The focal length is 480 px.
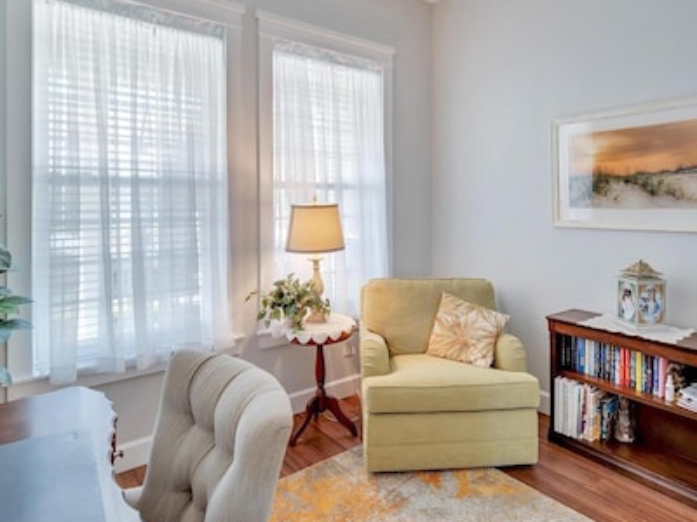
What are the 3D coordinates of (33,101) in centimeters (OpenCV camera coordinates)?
(-135, -70, 217)

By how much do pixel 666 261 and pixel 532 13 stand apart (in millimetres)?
1715

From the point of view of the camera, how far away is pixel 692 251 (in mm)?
2188

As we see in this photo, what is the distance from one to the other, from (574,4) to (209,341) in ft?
9.26

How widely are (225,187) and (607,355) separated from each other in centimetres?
222

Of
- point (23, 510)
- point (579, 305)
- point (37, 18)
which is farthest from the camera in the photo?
point (579, 305)

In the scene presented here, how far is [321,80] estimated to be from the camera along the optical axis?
300 centimetres

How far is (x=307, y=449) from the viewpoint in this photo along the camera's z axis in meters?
2.68

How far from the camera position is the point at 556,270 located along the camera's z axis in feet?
9.20

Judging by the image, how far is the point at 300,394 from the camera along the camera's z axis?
3.15 metres

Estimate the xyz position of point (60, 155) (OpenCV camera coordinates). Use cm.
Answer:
(-127, -48, 224)

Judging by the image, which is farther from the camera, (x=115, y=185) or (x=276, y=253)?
(x=276, y=253)

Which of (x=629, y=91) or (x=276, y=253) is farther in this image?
(x=276, y=253)

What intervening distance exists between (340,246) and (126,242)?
3.57ft

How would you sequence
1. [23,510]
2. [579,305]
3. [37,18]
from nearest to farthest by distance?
[23,510], [37,18], [579,305]

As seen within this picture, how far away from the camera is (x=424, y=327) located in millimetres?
2900

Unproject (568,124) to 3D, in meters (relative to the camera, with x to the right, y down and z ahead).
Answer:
(1.31, -0.81, 2.64)

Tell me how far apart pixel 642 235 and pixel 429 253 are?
5.20 ft

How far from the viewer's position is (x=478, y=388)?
2.32m

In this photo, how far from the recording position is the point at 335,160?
3.11 m

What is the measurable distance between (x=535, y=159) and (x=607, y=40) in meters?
0.77

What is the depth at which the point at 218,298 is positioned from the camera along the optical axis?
2.71 m
